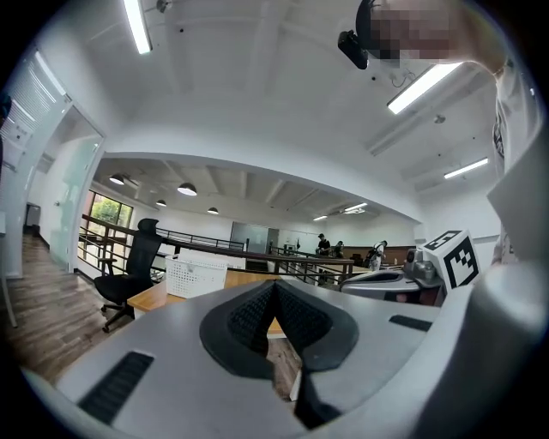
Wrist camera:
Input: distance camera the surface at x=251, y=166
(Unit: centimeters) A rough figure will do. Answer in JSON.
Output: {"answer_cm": 166}
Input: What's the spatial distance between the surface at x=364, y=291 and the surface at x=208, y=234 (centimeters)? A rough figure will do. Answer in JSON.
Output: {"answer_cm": 732}
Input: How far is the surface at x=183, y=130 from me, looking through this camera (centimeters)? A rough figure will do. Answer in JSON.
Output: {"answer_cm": 153}
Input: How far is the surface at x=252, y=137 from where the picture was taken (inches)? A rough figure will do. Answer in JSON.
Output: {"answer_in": 69}
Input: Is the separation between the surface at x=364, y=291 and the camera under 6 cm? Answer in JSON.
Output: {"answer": false}
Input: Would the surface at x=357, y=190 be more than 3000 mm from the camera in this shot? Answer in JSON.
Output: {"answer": false}
